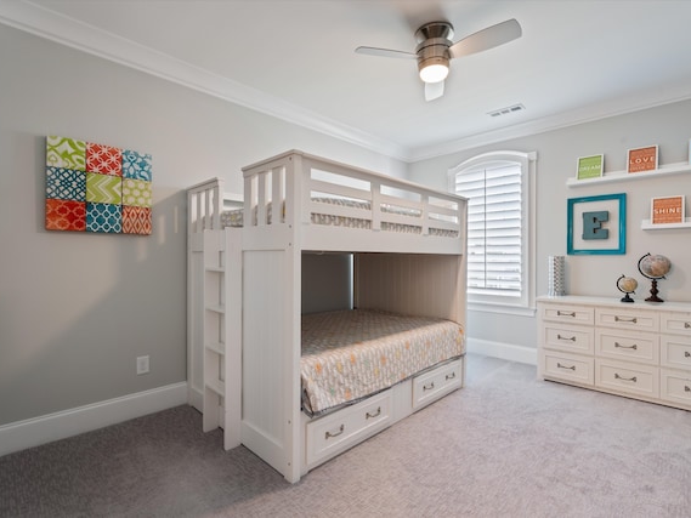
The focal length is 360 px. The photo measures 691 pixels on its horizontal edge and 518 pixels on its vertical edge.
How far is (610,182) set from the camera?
325 cm

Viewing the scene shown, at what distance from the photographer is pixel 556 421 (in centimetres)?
242

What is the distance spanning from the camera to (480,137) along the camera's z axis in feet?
13.5

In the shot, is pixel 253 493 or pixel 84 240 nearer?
pixel 253 493

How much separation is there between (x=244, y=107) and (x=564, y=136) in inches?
122

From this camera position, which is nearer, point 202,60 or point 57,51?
point 57,51

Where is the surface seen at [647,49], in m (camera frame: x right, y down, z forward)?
(2.06, -1.43, 2.40)

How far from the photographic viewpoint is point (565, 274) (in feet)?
11.5

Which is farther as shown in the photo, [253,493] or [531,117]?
[531,117]

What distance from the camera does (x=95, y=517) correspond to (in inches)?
60.9

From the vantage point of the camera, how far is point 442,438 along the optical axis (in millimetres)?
2203

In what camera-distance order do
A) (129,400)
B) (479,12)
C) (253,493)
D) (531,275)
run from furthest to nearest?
(531,275) → (129,400) → (479,12) → (253,493)

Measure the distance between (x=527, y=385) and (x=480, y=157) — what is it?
98.2 inches

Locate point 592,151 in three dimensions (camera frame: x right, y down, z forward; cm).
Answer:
(236, -103, 338)

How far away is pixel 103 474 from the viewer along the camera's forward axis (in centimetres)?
184

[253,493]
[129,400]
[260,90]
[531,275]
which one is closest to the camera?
[253,493]

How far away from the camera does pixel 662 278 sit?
2992 mm

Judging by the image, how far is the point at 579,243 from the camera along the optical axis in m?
3.44

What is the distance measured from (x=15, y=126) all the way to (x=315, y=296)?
2.57 metres

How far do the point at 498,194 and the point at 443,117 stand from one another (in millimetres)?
1071

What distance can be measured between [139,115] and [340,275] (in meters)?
2.35

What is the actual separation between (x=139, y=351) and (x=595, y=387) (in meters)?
3.60

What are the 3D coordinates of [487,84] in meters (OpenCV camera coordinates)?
(1.18, -1.45, 2.94)
